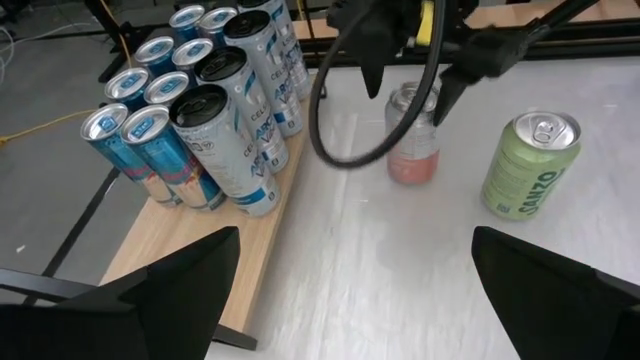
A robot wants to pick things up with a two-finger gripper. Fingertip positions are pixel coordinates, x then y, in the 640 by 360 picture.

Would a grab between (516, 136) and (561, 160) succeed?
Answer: No

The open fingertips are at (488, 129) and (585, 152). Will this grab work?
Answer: Yes

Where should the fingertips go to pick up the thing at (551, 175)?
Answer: [[487, 138], [583, 170]]

